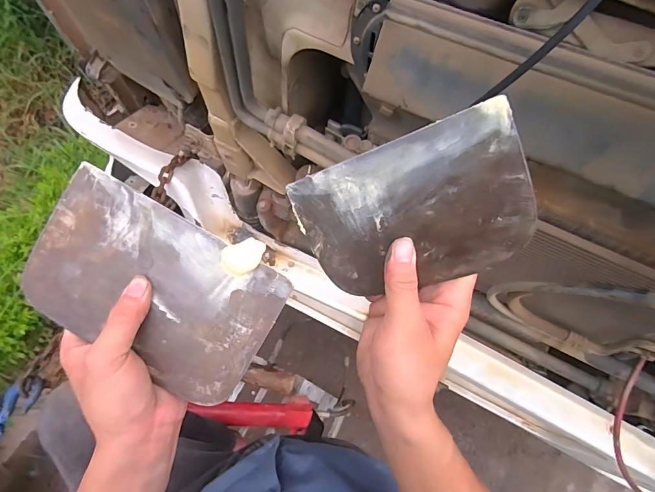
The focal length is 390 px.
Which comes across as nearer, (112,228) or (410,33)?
(112,228)

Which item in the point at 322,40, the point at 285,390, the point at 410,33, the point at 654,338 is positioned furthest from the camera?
the point at 285,390

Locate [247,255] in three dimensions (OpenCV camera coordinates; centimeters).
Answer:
(-5.9, 0.7, 28.7)

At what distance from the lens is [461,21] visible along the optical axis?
0.356m

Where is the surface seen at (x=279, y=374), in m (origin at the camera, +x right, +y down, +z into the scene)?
(-0.134, 0.357, 1.085)

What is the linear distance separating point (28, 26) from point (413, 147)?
9.199ft

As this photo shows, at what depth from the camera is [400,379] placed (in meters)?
0.260

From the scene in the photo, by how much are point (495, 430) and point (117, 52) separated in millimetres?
2090

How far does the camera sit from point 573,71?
334 millimetres

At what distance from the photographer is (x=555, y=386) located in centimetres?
106.6

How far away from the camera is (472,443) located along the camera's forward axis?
1.868 m

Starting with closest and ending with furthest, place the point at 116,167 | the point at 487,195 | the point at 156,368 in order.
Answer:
the point at 487,195 < the point at 156,368 < the point at 116,167

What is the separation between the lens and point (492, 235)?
0.844ft

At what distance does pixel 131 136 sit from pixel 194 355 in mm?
989

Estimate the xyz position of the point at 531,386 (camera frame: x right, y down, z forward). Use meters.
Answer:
(0.575, 0.396, 1.104)

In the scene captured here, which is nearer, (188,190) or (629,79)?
(629,79)

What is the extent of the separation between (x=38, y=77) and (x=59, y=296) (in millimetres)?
2658

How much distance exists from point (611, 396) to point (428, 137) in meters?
1.113

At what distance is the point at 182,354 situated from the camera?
0.291 meters

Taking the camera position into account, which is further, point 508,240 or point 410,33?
point 410,33

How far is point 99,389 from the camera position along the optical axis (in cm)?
25.9

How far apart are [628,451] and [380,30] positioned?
1217 millimetres

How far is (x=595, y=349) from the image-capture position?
834 millimetres
